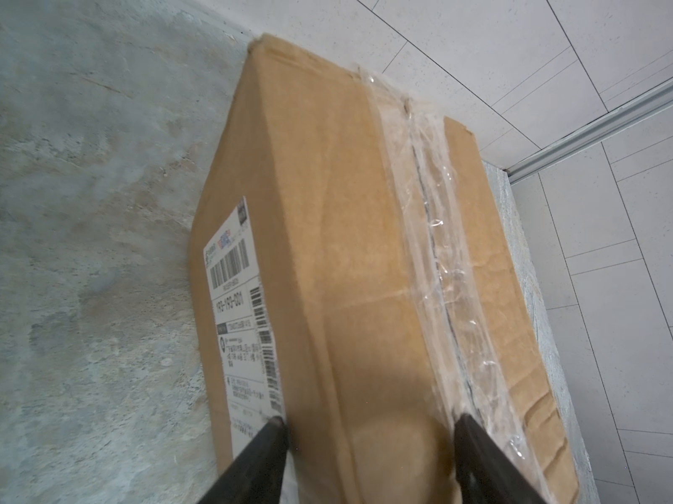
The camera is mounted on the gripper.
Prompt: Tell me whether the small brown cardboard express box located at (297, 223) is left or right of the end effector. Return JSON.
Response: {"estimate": "left"}

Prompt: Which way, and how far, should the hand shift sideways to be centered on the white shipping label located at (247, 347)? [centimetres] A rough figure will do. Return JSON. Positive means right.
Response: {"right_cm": -5}

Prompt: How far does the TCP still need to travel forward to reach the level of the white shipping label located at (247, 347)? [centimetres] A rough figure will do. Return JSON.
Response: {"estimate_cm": 3}

